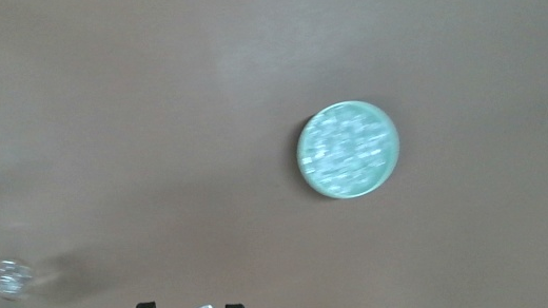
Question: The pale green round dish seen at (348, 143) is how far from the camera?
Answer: 57.7 centimeters

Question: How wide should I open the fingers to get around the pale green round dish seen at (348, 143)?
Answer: 14.0 centimeters

